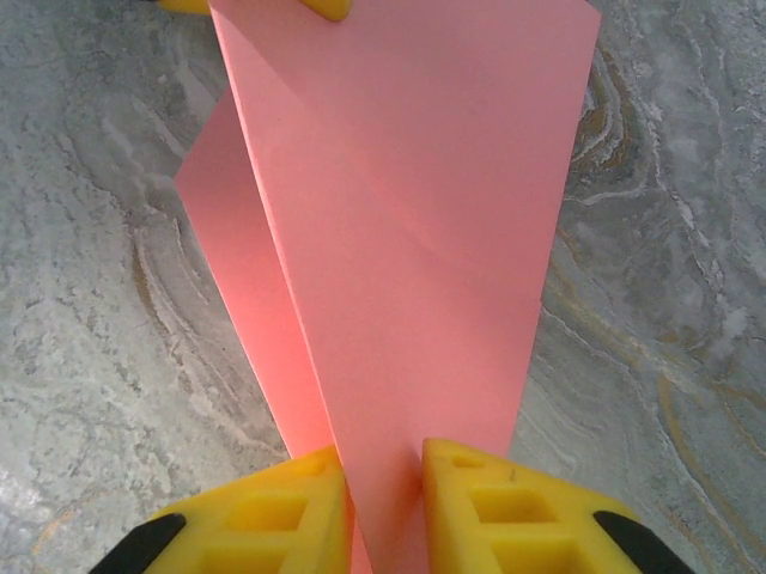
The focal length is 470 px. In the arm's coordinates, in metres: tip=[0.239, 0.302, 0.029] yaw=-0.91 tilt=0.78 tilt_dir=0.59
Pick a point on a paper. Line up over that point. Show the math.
Paper: pixel (408, 128)
Spot straight below the gripper: (389, 464)
Error right in the image ≈ 0.005 m
Error up in the image ≈ 0.075 m
Image right, in the arm's axes = (cos(yaw), sin(yaw)) = (cos(-0.91), sin(-0.91)) = (0.614, -0.790)
Image up, in the arm's axes = (-sin(yaw), cos(yaw)) = (0.790, 0.614)
Move = error right × image right + error up × image up = 0.005 × (0.614, -0.790) + 0.075 × (0.790, 0.614) = (0.062, 0.042) m
New position = tip + move = (0.239, 0.302) + (0.062, 0.042) = (0.301, 0.344) m
Length of the move = √(0.062² + 0.042²) = 0.075 m
Lined up to begin with (within 0.02 m)? 0.075 ≥ 0.02, so no
